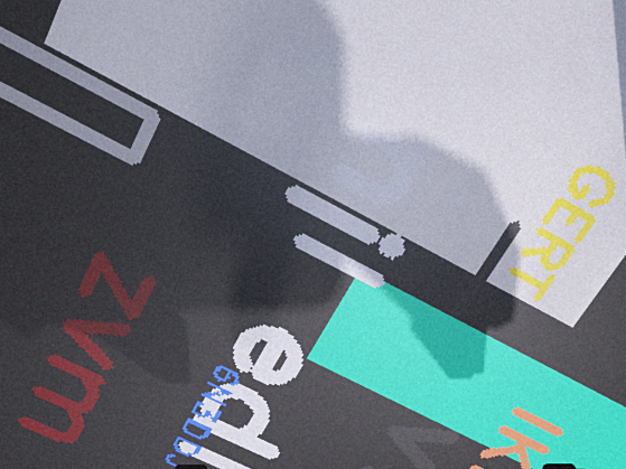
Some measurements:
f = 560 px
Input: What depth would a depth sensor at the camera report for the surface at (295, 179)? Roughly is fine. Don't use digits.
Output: Thirteen centimetres.
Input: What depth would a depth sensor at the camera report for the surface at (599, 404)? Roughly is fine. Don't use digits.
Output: Fifteen centimetres.
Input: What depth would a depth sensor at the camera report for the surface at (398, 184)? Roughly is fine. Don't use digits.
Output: Thirteen centimetres.
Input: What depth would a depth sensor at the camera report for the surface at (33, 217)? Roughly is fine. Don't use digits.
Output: Thirteen centimetres.
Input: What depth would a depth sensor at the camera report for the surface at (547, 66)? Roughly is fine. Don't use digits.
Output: Twelve centimetres.
